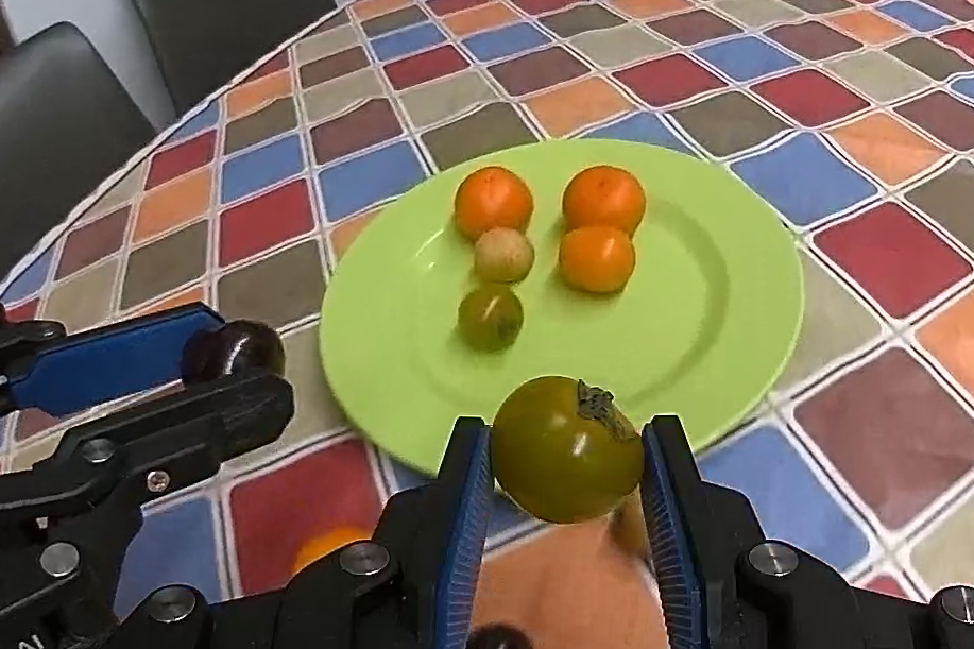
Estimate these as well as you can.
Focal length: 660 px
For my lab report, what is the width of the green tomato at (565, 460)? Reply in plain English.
The green tomato at (565, 460) is approximately 26 mm in width.

